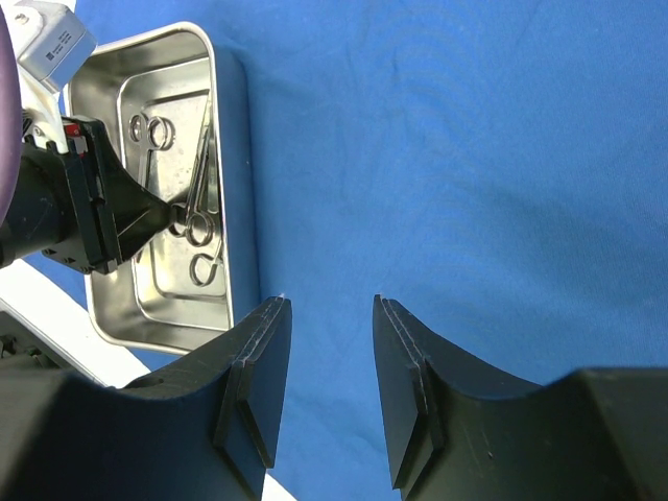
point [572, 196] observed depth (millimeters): 223
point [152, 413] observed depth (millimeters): 43
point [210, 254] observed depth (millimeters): 342
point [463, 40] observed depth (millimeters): 237
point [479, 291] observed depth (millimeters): 250
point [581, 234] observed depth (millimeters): 223
